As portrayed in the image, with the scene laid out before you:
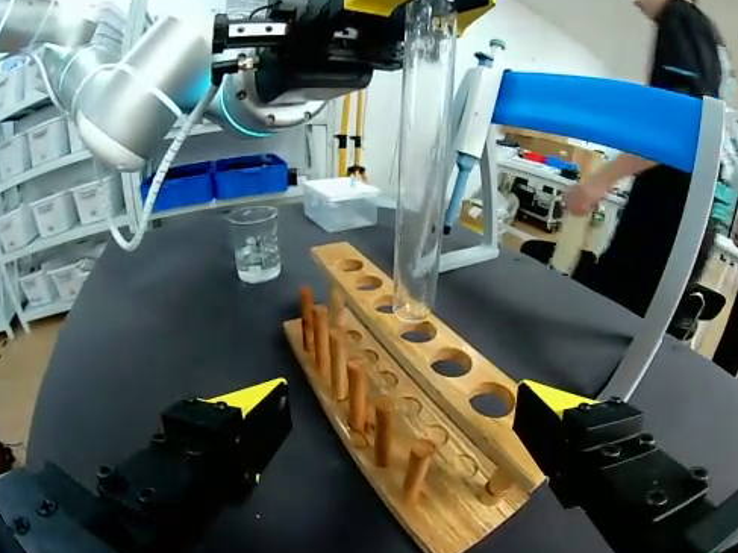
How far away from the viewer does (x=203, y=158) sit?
6.205 ft

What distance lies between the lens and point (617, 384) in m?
0.183

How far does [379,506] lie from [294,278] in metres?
0.298

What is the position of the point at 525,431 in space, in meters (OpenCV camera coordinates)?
(0.051, 0.053, 0.090)

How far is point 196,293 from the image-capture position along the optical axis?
361 mm

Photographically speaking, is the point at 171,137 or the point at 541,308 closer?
the point at 541,308

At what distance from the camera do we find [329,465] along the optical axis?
18.2 cm

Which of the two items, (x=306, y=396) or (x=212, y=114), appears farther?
(x=212, y=114)

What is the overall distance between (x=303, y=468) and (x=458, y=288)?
0.282 meters

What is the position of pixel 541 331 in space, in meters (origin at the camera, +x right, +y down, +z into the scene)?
(0.184, 0.060, 0.305)

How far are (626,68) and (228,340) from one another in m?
6.245

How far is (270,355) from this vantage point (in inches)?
10.83

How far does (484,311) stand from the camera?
0.342 metres

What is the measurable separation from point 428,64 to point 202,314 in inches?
13.02

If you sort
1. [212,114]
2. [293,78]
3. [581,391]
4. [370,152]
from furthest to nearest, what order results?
[370,152]
[212,114]
[581,391]
[293,78]

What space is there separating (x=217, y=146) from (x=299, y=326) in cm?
210.8

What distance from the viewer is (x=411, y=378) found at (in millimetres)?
234

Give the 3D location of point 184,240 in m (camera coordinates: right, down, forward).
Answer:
(-0.338, -0.064, 0.510)

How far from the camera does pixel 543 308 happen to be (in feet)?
1.134

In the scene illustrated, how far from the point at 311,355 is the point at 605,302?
1.263 ft

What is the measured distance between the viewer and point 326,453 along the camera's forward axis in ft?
0.623

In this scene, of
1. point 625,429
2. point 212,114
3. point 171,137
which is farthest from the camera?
point 171,137

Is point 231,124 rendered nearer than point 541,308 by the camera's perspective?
Yes
